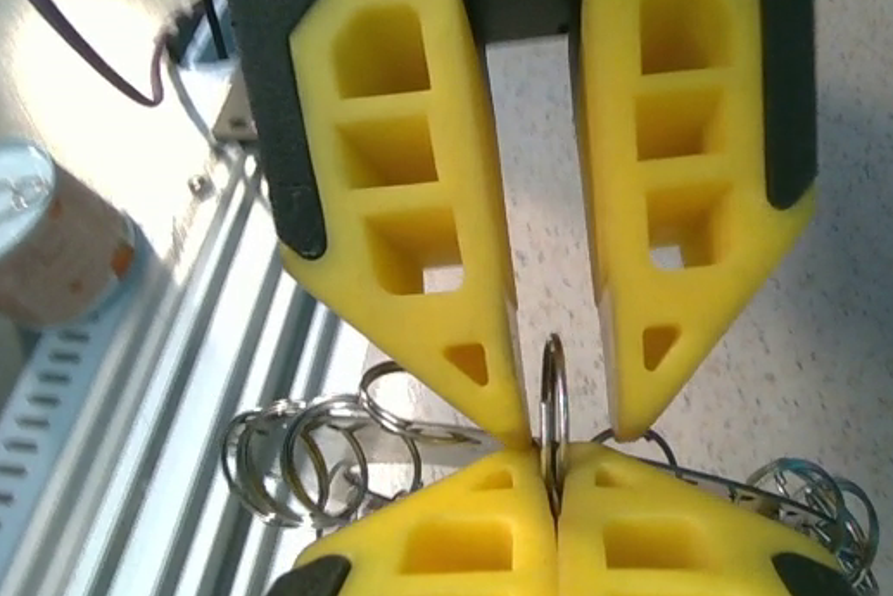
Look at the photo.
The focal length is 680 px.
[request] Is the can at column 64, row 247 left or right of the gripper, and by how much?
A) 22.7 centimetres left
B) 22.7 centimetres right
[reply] A)
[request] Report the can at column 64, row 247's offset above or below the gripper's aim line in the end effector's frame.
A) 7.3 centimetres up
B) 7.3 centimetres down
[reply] B)
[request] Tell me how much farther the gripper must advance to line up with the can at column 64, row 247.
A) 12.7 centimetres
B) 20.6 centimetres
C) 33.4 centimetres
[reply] B)
